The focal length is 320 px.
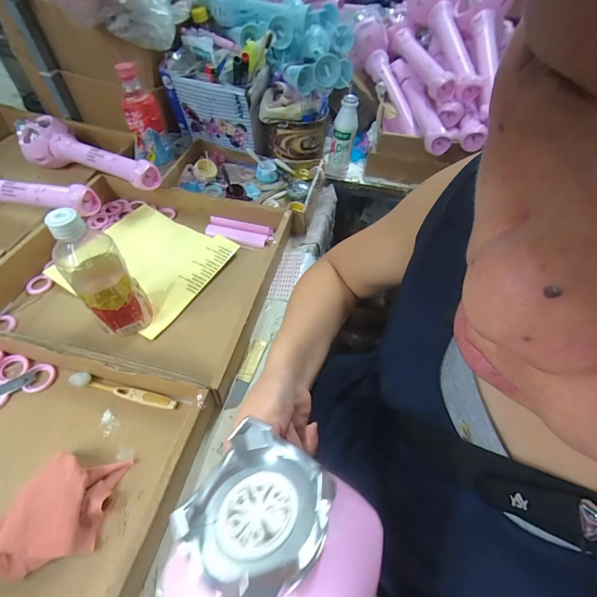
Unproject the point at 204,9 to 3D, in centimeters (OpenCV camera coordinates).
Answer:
(-18.6, -57.4, 64.4)

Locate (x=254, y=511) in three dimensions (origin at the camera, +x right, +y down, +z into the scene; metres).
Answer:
(-0.020, 0.098, 0.150)

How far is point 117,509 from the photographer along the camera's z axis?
33.3 centimetres

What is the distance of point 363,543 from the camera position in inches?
6.14

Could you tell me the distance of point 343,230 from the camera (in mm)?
908

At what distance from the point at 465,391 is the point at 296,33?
28.40 inches

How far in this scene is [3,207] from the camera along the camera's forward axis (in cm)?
59.6

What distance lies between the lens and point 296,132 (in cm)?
66.1

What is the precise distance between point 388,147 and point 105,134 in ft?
1.971

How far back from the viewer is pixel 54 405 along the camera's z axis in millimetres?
394

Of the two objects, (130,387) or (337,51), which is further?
(337,51)

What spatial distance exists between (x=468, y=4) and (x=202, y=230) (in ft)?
2.538

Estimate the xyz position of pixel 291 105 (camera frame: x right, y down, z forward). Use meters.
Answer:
(-0.013, -0.379, 0.638)

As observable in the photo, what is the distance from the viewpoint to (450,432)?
0.821 feet

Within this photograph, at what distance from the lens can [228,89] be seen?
0.594m

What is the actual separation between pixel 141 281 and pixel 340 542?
47.0cm

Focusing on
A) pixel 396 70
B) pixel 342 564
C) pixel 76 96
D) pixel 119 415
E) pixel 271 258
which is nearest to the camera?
pixel 342 564

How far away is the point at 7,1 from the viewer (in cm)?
55.2

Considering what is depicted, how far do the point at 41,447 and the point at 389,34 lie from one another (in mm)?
1062

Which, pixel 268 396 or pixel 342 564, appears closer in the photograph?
pixel 342 564

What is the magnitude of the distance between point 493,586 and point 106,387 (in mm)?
422

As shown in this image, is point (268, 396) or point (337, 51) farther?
point (337, 51)

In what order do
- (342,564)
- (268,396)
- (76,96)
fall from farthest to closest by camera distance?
(76,96) > (268,396) > (342,564)
